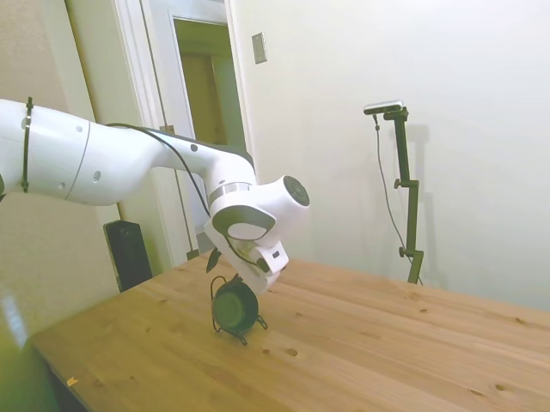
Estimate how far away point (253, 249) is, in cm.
66.6
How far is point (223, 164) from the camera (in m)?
0.61
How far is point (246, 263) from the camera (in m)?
0.72
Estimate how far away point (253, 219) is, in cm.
56.8
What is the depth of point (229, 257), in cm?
74.3
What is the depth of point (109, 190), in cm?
43.6
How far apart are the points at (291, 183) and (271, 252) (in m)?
0.16
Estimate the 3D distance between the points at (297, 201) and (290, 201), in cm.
1.4
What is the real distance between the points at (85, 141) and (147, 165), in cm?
8.3
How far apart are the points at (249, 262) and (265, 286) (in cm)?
5.9
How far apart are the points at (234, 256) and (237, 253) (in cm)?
1.3
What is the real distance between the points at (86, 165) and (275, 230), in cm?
33.0
